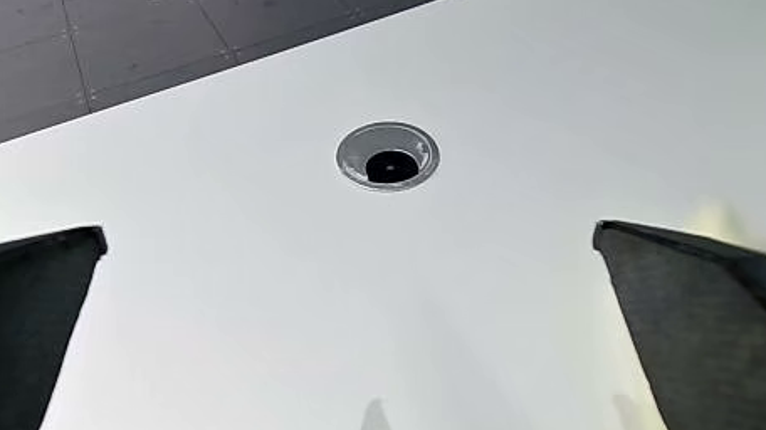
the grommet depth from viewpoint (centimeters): 31.4
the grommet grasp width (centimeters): 6.3
